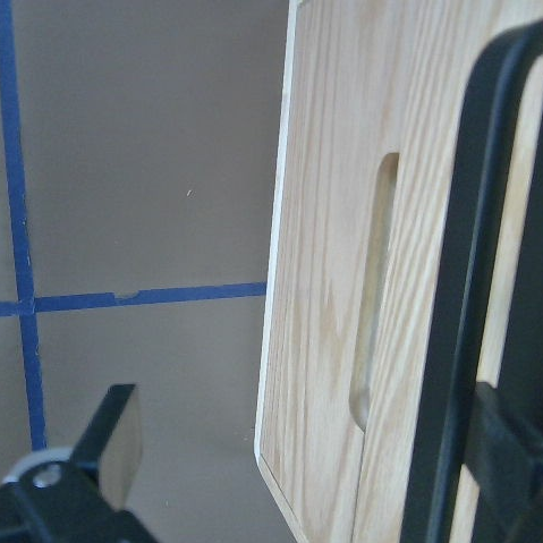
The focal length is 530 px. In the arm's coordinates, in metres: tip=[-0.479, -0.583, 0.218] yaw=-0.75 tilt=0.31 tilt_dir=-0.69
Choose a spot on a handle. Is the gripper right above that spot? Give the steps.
Handle: pixel (455, 285)
Where the gripper would land: (188, 270)
Offset right in the picture ≈ 0.027 m
Offset up in the picture ≈ 0.040 m, ignoring height (the point only appears below the landing spot because of the viewpoint)
Picture right, in the arm's axes = (cos(yaw), sin(yaw)) = (cos(-0.75), sin(-0.75)) = (0.732, -0.682)
Picture up, in the arm's axes = (-sin(yaw), cos(yaw)) = (0.682, 0.732)
Move = offset right × picture right + offset up × picture up = 0.027 × (0.732, -0.682) + 0.040 × (0.682, 0.732) = (0.047, 0.011) m
Goal = tip + move = (-0.479, -0.583) + (0.047, 0.011) = (-0.432, -0.572) m
Length of the move = √(0.047² + 0.011²) = 0.048 m
Lined up (within 0.02 m)? 0.048 ≥ 0.02, so no
